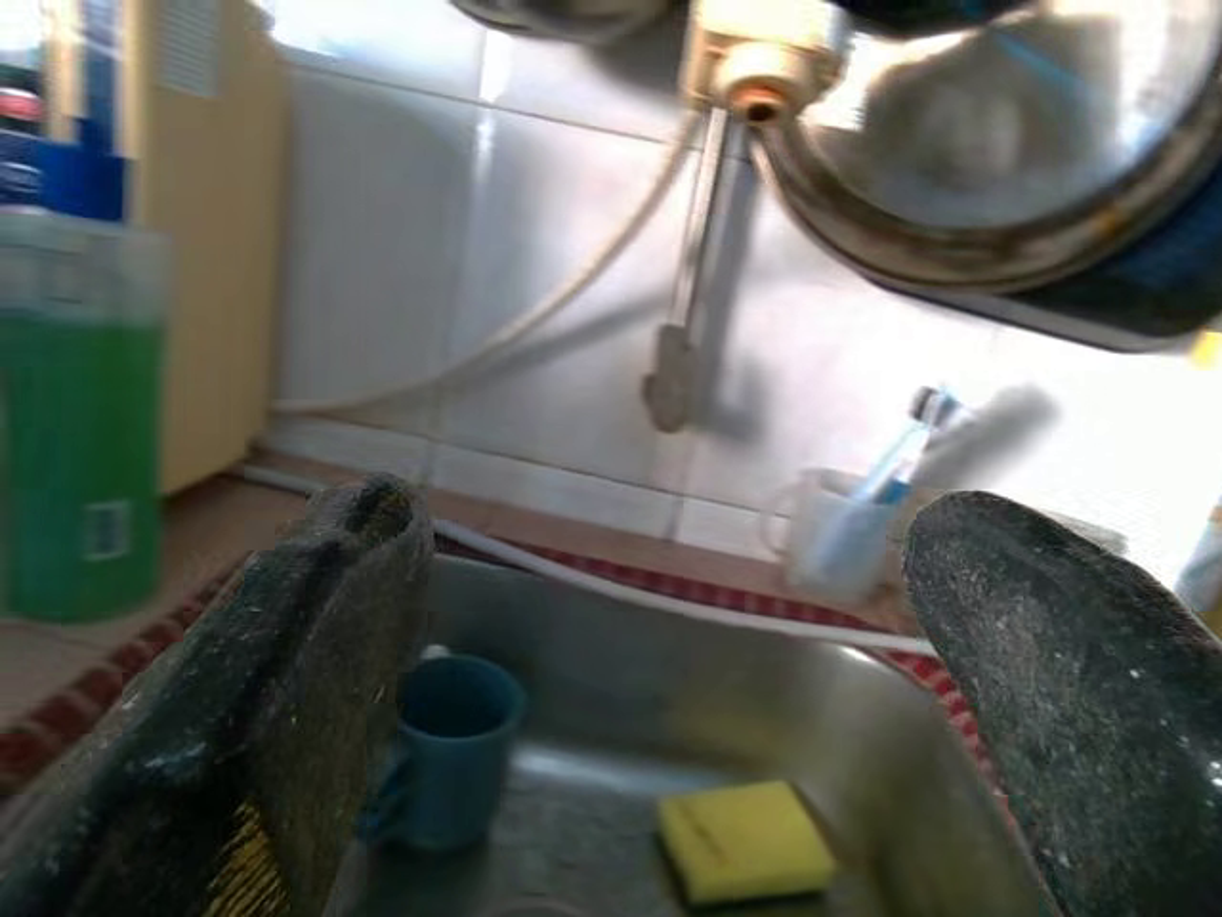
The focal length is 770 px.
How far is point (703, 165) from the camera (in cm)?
49.5
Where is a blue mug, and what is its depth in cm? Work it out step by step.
Location: (453, 747)
Opposite edges: (453, 851), (465, 653)
Size in pixels = √((465 - 453)² + (851 - 653)²) = 198 px
Physical size ≈ 11.5 cm
Depth = focal length · physical size / size in pixels = 770 · 11.5 / 198 = 44.7 cm
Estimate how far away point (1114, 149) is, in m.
0.41
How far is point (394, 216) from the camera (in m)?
0.54
